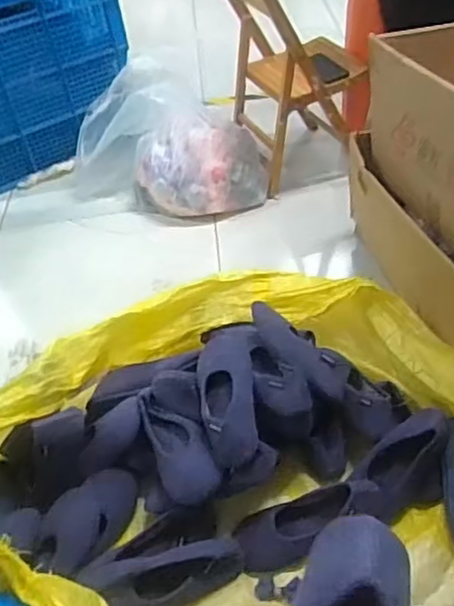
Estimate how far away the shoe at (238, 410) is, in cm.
111.5
